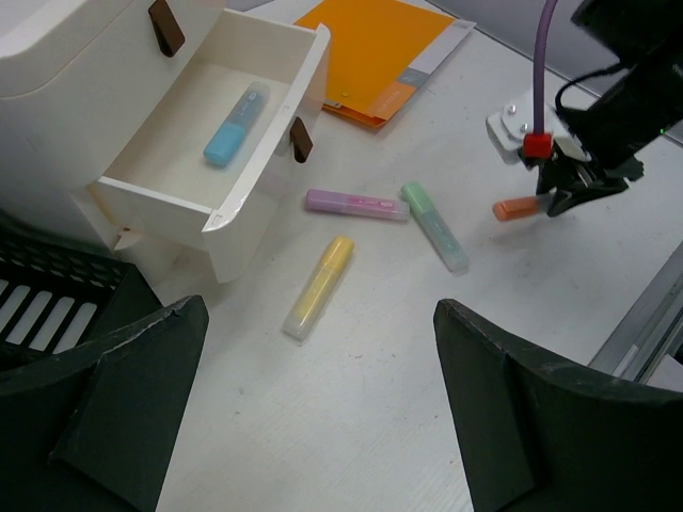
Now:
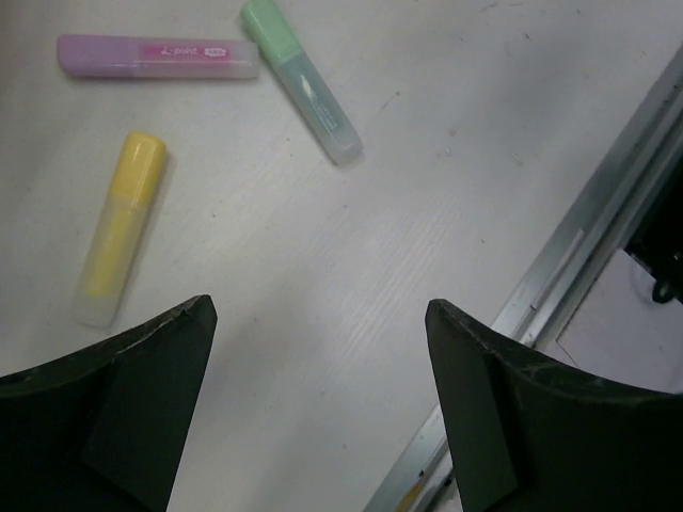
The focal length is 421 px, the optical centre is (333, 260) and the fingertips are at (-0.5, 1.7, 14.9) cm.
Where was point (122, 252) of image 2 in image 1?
[320, 296]
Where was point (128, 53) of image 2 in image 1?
[342, 200]
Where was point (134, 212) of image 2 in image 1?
[332, 276]
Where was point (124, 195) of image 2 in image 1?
[328, 265]
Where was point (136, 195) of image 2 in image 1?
[334, 267]
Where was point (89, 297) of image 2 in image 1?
[295, 319]
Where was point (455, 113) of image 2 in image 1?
[528, 253]
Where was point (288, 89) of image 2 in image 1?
[424, 227]
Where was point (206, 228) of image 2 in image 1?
[368, 295]
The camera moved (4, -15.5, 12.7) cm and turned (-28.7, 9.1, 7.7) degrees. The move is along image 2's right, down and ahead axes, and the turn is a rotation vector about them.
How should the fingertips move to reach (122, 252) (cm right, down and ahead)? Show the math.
In image 1: (320, 296)
Lens distortion: small
With the camera's turn undone = (320, 296) rotated by (28.7, -9.1, -7.7) degrees = (237, 80)
Shift in y = 80 - 252 = -172 px
Pixels from centre = 80 - 260 = -180 px
Depth = (focal length * move down - pixels from centre * move ahead) / shift = (421 * (-15.5) - (-180) * 12.7) / (-172) = (-6525.5 - (-2286)) / (-172) = -4239.5 / (-172) = 24.6 cm
Right of the camera = (x - centre x) * depth / focal length = (122 - 333) * 24.6 / 421 = -12.3 cm
Down from the camera = (y - centre y) * depth / focal length = (252 - 260) * 24.6 / 421 = -0.5 cm
From the fingertips = (right, down, depth) - fingertips = (-12.3, -0.5, 24.6) - (-0.5, 1.7, 14.9) = (-11.8, -2.2, 9.7) cm
If I closed now, would that point be between the fingertips? no
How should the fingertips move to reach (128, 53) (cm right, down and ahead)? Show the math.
In image 1: (342, 200)
Lens distortion: small
With the camera's turn undone = (342, 200) rotated by (28.7, -9.1, -7.7) degrees = (240, -53)
Shift in x = 240 - 128 = 112 px
Pixels from centre = 240 - 333 = -93 px
Depth = (focal length * move right - pixels from centre * move ahead) / shift = (421 * 4 - (-93) * 12.7) / 112 = (1684 - (-1181.1)) / 112 = 2865.1 / 112 = 25.6 cm
Right of the camera ≈ -12.6 cm
Down from the camera ≈ -12.7 cm
From the fingertips = (right, down, depth) - fingertips = (-12.6, -12.7, 25.6) - (-0.5, 1.7, 14.9) = (-12.1, -14.4, 10.7) cm
If I closed now, would that point be between the fingertips? no
